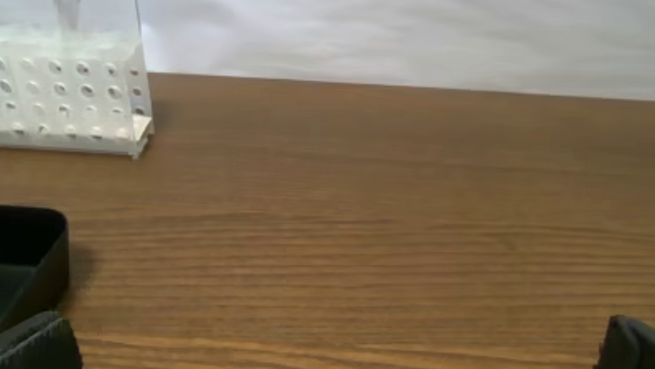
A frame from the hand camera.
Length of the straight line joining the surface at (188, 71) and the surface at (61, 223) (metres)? 0.341
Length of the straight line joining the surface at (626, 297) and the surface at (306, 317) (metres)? 0.214
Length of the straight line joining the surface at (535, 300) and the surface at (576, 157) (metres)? 0.219
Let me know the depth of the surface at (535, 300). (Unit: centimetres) 34.8
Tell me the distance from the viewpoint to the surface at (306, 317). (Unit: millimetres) 328
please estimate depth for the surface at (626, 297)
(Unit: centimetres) 35.6
